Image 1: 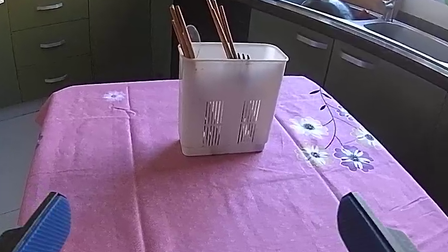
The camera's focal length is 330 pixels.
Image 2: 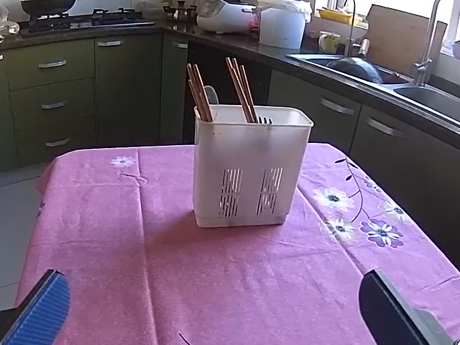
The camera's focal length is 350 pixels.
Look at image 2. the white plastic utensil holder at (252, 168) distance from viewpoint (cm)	44.4
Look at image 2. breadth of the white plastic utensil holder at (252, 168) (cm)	13.9
